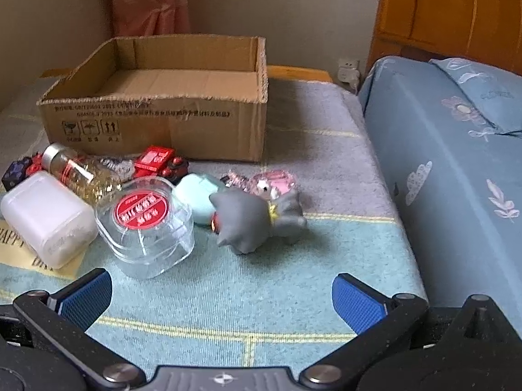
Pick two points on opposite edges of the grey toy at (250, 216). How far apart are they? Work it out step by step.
True size ≈ 7.2 cm
Opposite edges: (212, 227), (300, 204)
Apparent size = √((300 − 212)² + (227 − 204)²) = 91 px
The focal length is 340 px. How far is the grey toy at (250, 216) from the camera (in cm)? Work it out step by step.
Distance from the camera = focal length × true size ÷ apparent size = 340 × 7.2 ÷ 91 = 26.9 cm
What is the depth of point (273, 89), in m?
0.51
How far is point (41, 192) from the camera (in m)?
0.28
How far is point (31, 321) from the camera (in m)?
0.07
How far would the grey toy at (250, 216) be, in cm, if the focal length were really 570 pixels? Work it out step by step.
Distance from the camera = focal length × true size ÷ apparent size = 570 × 7.2 ÷ 91 = 45.1 cm
